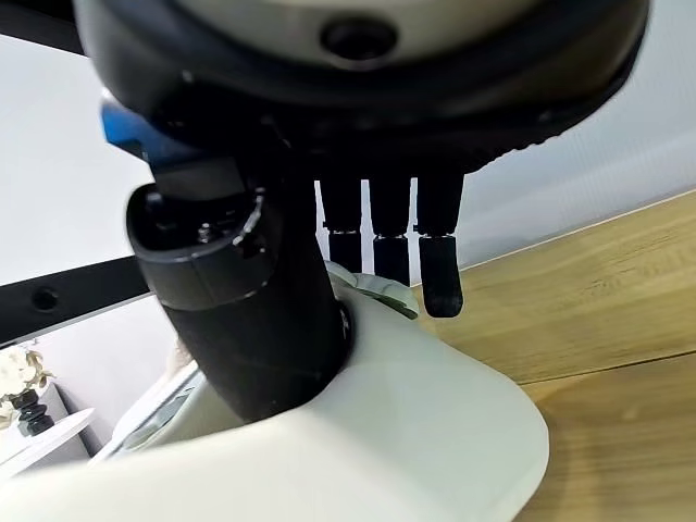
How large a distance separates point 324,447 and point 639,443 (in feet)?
0.57

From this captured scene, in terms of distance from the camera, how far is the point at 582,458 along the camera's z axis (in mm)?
161

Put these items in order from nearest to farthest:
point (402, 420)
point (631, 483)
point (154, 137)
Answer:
point (154, 137)
point (402, 420)
point (631, 483)

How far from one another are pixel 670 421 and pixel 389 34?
0.21m

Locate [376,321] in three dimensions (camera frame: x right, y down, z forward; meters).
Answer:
(0.008, 0.014, 0.092)

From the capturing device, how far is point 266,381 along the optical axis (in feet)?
0.23

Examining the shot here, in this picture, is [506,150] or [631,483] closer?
[506,150]

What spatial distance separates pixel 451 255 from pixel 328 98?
0.340ft

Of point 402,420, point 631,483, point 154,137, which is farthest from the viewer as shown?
point 631,483

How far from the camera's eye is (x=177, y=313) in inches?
2.36

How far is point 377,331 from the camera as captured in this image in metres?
0.09

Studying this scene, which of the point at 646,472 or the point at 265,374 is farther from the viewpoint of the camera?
the point at 646,472

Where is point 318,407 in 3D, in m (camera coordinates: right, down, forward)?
(-0.006, 0.030, 0.073)

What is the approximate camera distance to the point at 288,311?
6.5 cm

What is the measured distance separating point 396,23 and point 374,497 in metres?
0.08

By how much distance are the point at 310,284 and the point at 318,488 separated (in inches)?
1.55

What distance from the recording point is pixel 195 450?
6.5 cm

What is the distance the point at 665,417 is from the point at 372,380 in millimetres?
173

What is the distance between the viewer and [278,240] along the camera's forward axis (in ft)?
0.19

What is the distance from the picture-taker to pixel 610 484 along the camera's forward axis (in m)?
0.14

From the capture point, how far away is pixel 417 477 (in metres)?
0.07

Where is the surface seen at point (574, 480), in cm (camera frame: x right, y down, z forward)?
(10.7, 9.9, 15.4)

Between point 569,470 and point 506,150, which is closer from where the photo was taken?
point 506,150
